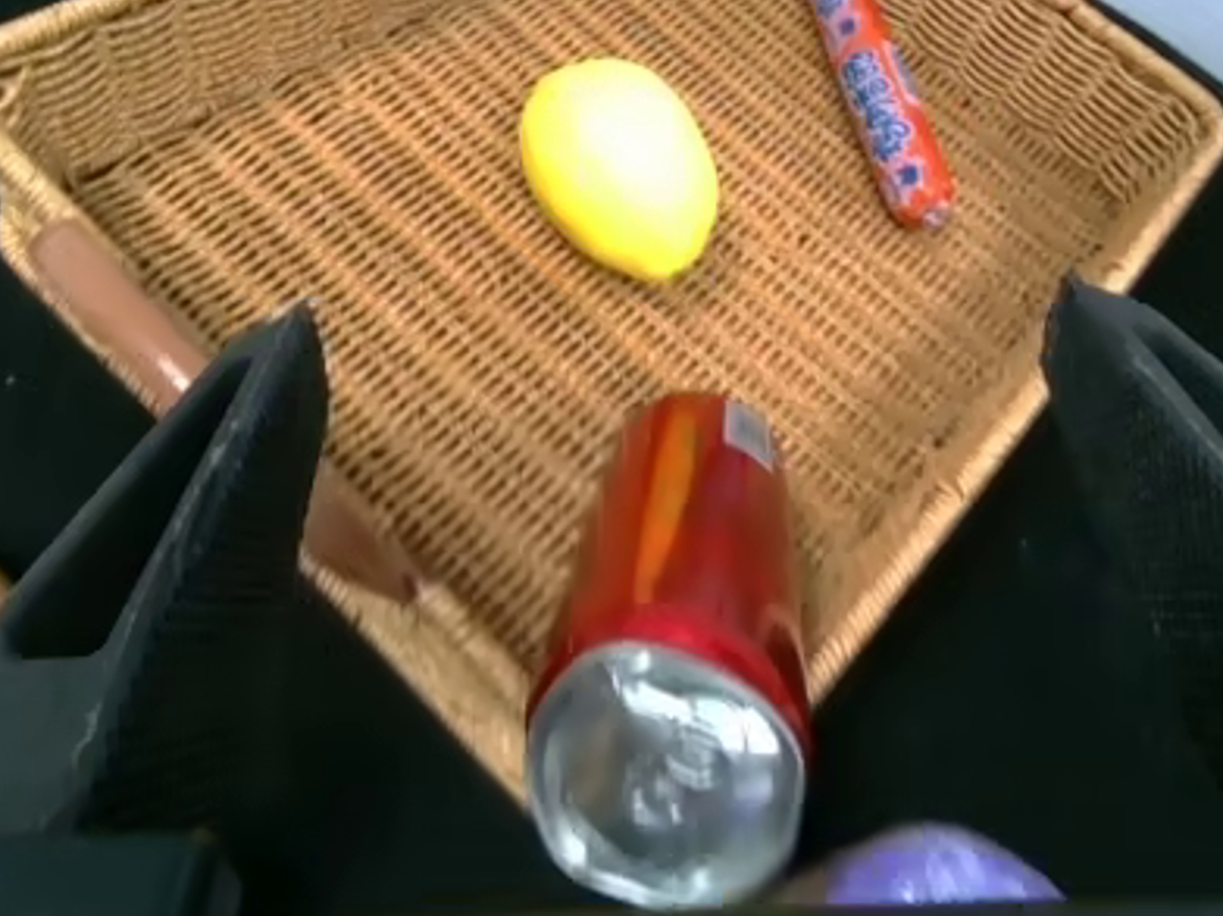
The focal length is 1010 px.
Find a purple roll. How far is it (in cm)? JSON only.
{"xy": [924, 864], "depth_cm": 18.6}
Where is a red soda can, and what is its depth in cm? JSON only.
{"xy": [667, 723], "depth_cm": 17.9}
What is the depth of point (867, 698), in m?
0.33
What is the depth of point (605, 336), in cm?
37.5
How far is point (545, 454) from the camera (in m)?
0.34
